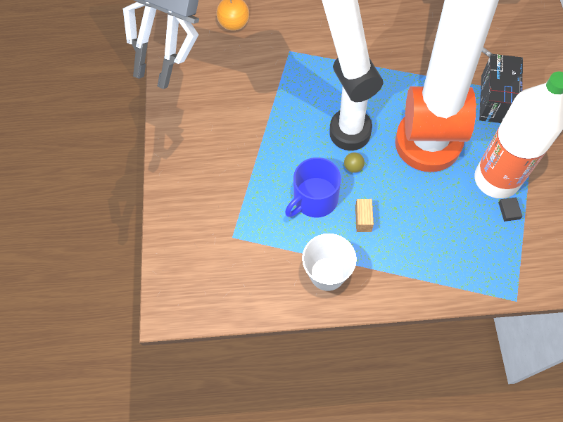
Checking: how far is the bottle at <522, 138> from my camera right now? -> ~95.5 centimetres
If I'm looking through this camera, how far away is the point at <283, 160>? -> ~118.8 centimetres
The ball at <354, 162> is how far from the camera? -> ~113.8 centimetres
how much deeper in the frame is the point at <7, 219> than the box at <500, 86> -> ~104.4 centimetres
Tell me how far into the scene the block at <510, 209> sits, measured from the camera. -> ~111.0 centimetres
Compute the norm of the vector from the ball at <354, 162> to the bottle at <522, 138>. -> ~30.8 centimetres
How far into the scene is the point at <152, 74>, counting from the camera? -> ~128.5 centimetres
